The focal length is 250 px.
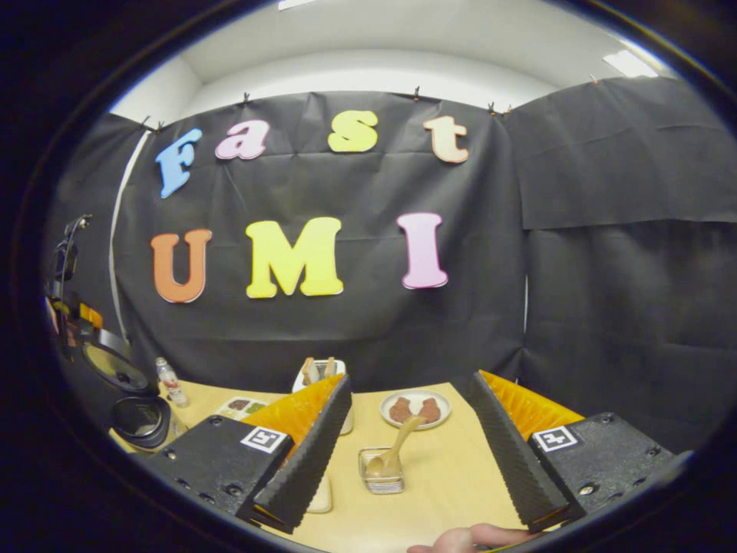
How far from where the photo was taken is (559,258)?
74.9 centimetres

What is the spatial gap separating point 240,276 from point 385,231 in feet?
1.885

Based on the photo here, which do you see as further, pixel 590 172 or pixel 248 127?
pixel 248 127

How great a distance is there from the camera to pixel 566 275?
0.716 meters

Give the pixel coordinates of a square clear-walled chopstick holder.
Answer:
[383, 470]

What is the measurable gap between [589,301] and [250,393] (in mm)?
1261

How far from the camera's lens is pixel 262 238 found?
858 mm

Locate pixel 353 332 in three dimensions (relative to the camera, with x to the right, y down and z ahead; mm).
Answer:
(-57, 223, 860)

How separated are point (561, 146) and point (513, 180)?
0.324 m

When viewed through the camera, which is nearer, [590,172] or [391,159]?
[590,172]

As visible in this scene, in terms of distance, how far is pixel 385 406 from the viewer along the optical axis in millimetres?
631

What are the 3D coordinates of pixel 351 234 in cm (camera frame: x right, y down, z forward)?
(-6.6, -17.3, 89.6)

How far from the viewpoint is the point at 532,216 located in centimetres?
87.8

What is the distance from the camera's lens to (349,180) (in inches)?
35.37

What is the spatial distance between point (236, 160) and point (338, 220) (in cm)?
56.4

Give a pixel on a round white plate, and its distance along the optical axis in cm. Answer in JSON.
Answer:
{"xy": [416, 409], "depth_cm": 60.4}

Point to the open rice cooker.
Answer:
[137,418]

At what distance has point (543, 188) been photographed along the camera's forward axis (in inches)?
31.38

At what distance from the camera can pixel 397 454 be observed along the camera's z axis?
1.108ft

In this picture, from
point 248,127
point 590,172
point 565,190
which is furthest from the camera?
point 248,127
